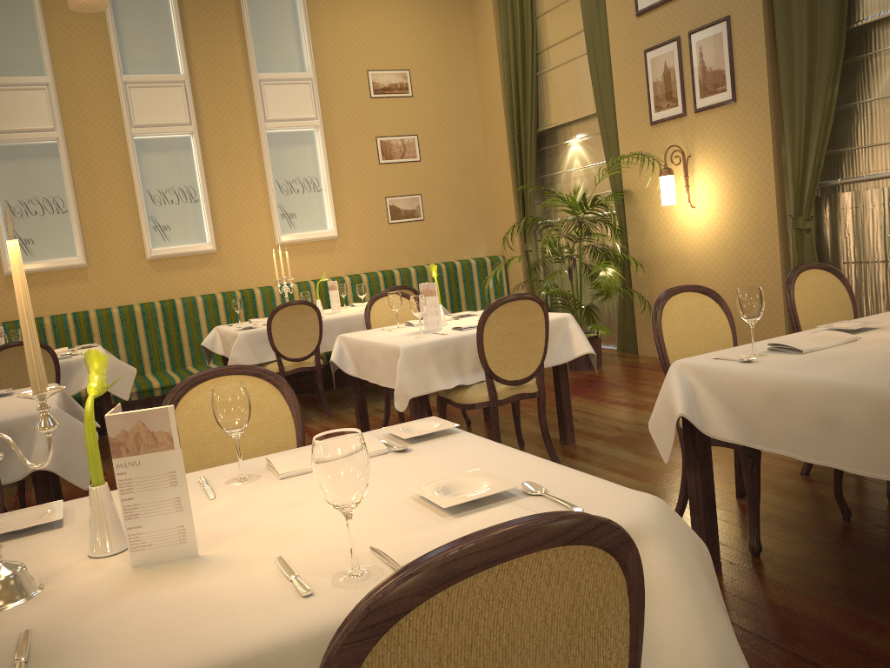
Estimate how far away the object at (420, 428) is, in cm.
204.1
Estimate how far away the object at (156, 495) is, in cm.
137.1
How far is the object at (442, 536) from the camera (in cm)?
128.7
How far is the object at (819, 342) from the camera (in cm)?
259.7
